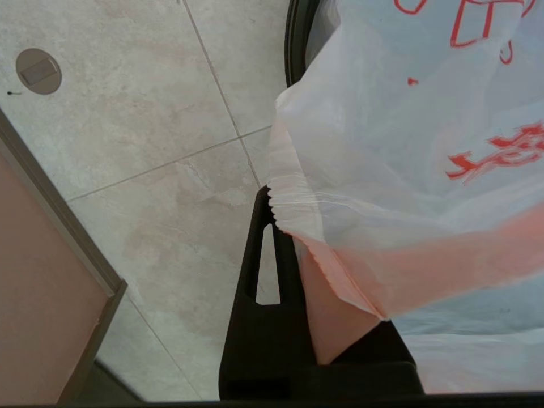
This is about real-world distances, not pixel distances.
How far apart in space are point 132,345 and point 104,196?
13.21 inches

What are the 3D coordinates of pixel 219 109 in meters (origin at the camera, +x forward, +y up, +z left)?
(0.534, 0.137, 0.079)

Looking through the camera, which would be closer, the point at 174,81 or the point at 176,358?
the point at 174,81

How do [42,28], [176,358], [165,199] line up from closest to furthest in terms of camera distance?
1. [42,28]
2. [165,199]
3. [176,358]

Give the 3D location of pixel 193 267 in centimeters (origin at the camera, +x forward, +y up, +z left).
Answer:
(66.1, -11.5, 14.5)

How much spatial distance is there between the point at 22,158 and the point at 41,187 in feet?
0.160

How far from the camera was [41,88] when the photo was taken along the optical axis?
1.655ft

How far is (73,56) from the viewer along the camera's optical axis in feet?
1.604

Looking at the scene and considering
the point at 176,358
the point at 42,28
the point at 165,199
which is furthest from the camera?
the point at 176,358

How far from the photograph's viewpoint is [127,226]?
0.620m

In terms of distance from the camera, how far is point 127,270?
65.9 centimetres

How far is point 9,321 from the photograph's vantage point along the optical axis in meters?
0.422

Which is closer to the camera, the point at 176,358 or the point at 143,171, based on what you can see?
the point at 143,171

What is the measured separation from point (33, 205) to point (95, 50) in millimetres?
238

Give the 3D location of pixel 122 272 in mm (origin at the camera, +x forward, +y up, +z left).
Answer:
(660, -126, 276)

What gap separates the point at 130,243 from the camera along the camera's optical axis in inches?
25.00

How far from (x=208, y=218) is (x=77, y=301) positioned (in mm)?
237

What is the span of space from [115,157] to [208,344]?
419 mm

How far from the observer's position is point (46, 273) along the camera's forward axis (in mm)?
500

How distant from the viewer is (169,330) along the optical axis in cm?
72.4

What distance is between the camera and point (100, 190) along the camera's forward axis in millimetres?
588

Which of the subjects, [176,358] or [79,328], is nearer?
[79,328]

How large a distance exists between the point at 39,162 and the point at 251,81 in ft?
1.153
